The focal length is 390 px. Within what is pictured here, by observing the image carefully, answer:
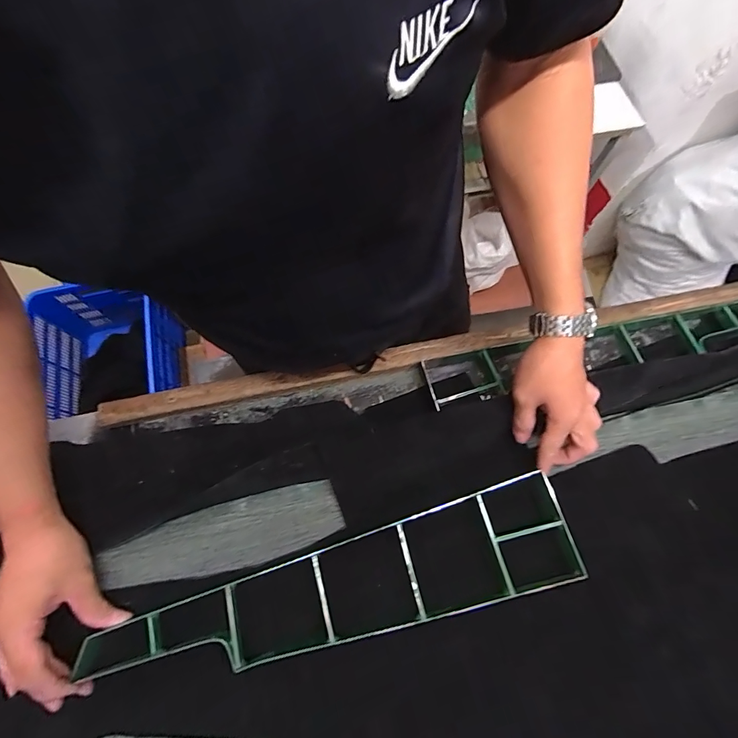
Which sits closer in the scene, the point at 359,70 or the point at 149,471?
the point at 359,70

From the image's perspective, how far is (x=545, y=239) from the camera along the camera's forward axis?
0.360 m

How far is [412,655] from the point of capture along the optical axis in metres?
0.394

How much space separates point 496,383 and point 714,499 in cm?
27.5

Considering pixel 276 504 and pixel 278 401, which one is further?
pixel 278 401

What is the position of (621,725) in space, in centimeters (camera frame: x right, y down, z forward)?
(23.1, 32.6, 36.1)

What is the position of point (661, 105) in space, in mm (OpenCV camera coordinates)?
(883, -794, 1190)

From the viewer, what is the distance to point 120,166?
170 millimetres

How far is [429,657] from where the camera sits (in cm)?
39.3

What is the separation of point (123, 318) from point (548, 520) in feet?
5.406

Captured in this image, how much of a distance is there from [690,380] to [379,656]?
19.66 inches

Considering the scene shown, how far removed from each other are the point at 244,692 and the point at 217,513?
0.546 feet

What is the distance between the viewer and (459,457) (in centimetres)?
43.8

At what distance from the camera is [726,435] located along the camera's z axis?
18.64 inches

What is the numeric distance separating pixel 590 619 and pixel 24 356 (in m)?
0.628

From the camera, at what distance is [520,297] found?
1584 mm

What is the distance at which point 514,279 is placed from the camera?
5.197ft

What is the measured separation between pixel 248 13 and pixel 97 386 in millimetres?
1684

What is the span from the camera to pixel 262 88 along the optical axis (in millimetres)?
162

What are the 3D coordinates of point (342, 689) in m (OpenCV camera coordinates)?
(-0.025, 0.304, 0.375)

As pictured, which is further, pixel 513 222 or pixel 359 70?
pixel 513 222

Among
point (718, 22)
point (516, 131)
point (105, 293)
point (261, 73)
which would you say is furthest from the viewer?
point (105, 293)

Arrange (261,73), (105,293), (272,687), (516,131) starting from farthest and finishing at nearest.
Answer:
1. (105,293)
2. (272,687)
3. (516,131)
4. (261,73)
